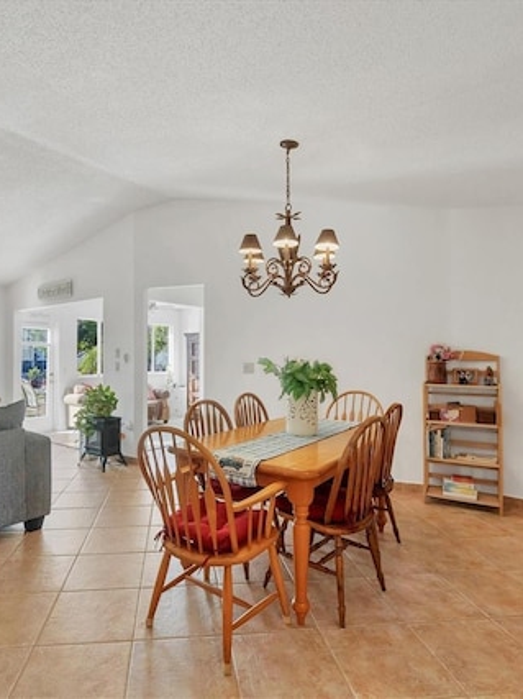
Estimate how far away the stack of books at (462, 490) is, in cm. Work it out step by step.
Edges: (441, 488), (477, 488)
True size ≈ 29.4 cm
Size in pixels = 477 - 441 = 36 px
Focal length ≈ 470 px
Depth = focal length * true size / size in pixels = 470 * 29.4 / 36 = 383.8 cm
